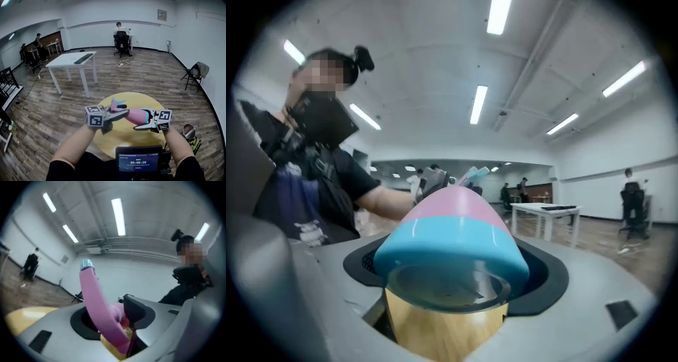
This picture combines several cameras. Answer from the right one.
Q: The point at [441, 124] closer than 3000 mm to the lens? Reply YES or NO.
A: NO
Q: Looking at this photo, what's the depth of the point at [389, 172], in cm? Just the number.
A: 820.5
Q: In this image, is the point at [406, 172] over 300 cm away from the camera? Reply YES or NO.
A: YES
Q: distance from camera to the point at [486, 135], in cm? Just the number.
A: 565.4
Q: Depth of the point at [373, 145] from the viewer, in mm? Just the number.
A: 5966
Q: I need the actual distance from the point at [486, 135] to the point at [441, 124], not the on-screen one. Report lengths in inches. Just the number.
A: 105.7
